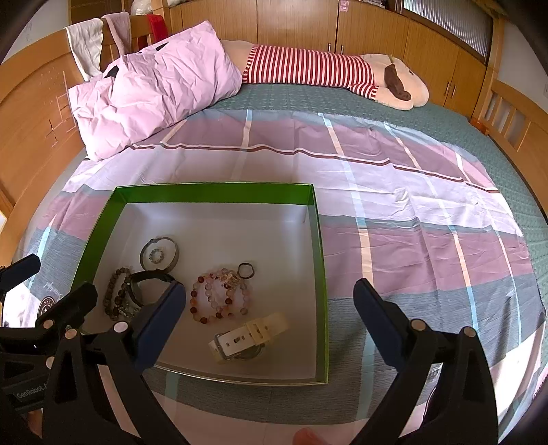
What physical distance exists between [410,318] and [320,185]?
243 millimetres

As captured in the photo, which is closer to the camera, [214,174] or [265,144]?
[214,174]

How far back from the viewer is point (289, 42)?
716mm

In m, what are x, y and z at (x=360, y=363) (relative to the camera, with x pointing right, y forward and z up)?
(0.096, 0.174, -0.150)

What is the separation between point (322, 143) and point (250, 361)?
1.338 ft

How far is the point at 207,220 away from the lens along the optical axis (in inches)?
11.09

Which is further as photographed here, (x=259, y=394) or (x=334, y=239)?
(x=334, y=239)

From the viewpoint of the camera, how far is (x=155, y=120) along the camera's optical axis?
0.431m

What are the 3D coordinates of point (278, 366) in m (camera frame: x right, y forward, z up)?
(0.009, 0.177, -0.145)

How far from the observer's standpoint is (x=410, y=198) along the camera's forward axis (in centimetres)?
31.1

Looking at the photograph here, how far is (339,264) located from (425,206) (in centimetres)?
22.0

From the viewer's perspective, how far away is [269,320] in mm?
163

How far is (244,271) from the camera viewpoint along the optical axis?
0.800 ft

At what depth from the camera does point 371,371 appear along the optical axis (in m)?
0.166

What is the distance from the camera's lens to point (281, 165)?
0.365 meters

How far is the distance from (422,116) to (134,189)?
95.3cm

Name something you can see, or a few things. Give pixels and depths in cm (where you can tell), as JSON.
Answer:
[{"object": "small dark ring", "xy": [240, 270]}, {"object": "white watch", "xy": [250, 337], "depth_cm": 15.1}, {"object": "box", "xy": [212, 192], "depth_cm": 24.4}]

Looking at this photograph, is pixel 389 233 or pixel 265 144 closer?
pixel 389 233
